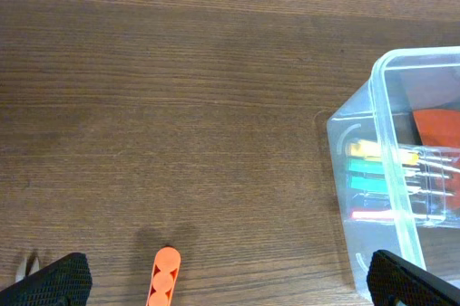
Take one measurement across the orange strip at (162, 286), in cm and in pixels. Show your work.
Real size: about 1.7 cm
Opposite edges: (151, 284), (174, 289)
Size in the image = sqrt((174 - 151)^2 + (289 - 284)^2) = 24 px
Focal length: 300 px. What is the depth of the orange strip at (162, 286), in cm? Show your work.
Depth = focal length * real size / size in the image = 300 * 1.7 / 24 = 21.2 cm
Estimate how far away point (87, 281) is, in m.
0.094
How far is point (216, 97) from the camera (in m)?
0.276
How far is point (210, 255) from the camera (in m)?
0.245
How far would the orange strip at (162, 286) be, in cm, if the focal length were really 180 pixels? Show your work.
Depth = focal length * real size / size in the image = 180 * 1.7 / 24 = 12.8 cm
